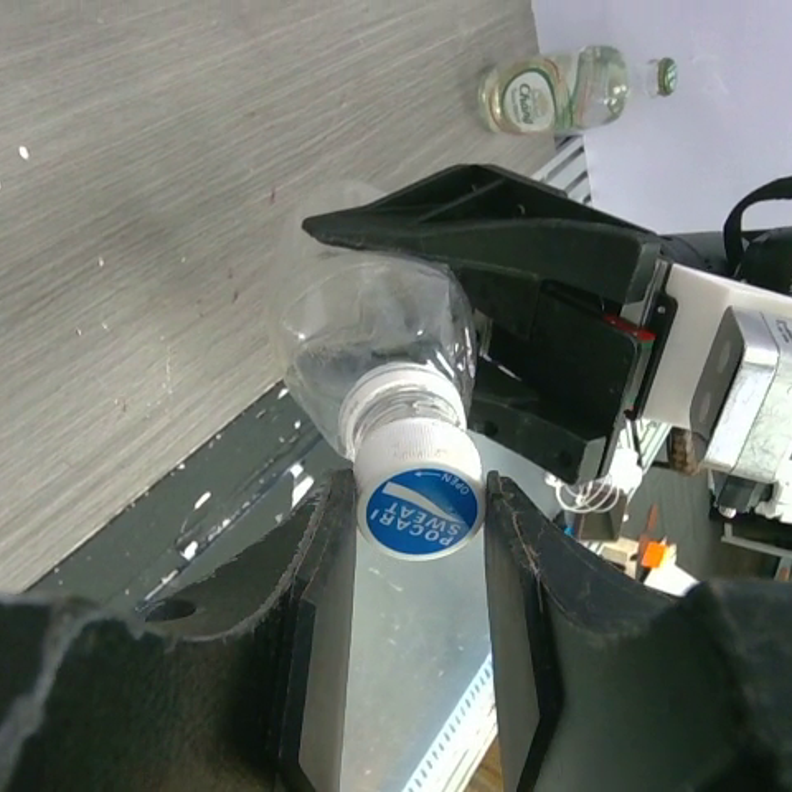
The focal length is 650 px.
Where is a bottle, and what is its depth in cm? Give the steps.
Pixel: (576, 91)
Edges: (481, 108), (676, 72)
Size in the image = sqrt((676 - 481)**2 + (108 - 72)**2) = 198 px
Physical size ~ 16.8 cm
Depth = focal length * physical size / size in the image = 650 * 16.8 / 198 = 55.2 cm
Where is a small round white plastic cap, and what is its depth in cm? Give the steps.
Pixel: (419, 469)
Edges: (414, 417), (425, 559)
Size in the image = sqrt((425 - 414)**2 + (559 - 417)**2) = 142 px
Physical size ~ 3.1 cm
Depth = focal length * physical size / size in the image = 650 * 3.1 / 142 = 14.2 cm
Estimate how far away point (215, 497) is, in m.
0.432
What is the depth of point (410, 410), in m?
0.154
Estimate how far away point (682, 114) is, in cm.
67.6
